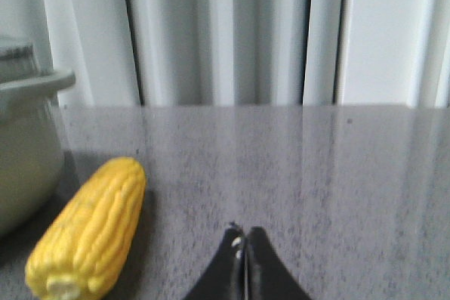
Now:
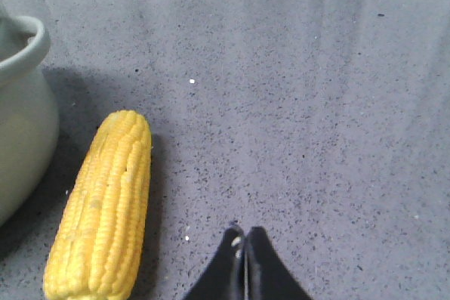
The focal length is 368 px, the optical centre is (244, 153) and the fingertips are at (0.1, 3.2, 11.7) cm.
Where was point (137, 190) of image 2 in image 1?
[130, 205]
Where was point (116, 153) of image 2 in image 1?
[113, 178]
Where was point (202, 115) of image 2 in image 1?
[194, 177]
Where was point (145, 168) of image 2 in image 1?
[138, 195]
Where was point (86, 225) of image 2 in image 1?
[78, 216]
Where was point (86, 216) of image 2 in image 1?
[79, 211]
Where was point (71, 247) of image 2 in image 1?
[61, 231]
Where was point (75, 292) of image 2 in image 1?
[58, 265]
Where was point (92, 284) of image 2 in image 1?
[76, 260]
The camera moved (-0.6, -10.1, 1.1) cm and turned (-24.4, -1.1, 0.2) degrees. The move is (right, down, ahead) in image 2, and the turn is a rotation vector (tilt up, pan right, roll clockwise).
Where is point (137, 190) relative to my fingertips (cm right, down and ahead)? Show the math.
Same point in image 1: (130, 205)
Lens distortion: small
Corrected for the turn = (130, 205) rotated by (24.4, 1.1, -0.2) degrees = (134, 46)
Shift in y = 46 - 190 = -144 px
Pixels from centre = 46 - 153 = -107 px
Depth = (focal length * move down - pixels from centre * move ahead) / shift = (368 * (-10.1) - (-107) * 1.1) / (-144) = (-3716.8 - (-117.7)) / (-144) = -3599.1 / (-144) = 25.0 cm
Right of the camera = (x - centre x) * depth / focal length = (137 - 244) * 25.0 / 368 = -7.3 cm
Down from the camera = (y - centre y) * depth / focal length = (190 - 153) * 25.0 / 368 = 2.5 cm
Offset = (right, down, depth) - fingertips = (-7.3, 2.5, 25.0) - (0.1, 3.2, 11.7) = (-7.4, -0.7, 13.3) cm
Would the fingertips close on that exact spot? no
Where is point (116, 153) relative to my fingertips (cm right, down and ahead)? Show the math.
Same point in image 1: (113, 178)
Lens distortion: small
Corrected for the turn = (113, 178) rotated by (24.4, 1.1, -0.2) degrees = (113, 16)
Shift in y = 16 - 153 = -137 px
Pixels from centre = 16 - 153 = -137 px
Depth = (focal length * move down - pixels from centre * move ahead) / shift = (368 * (-10.1) - (-137) * 1.1) / (-137) = (-3716.8 - (-150.7)) / (-137) = -3566.1 / (-137) = 26.0 cm
Right of the camera = (x - centre x) * depth / focal length = (116 - 244) * 26.0 / 368 = -9.0 cm
Down from the camera = (y - centre y) * depth / focal length = (153 - 153) * 26.0 / 368 = 0.0 cm
Offset = (right, down, depth) - fingertips = (-9.0, 0.0, 26.0) - (0.1, 3.2, 11.7) = (-9.1, -3.2, 14.3) cm
Would the fingertips close on that exact spot? no
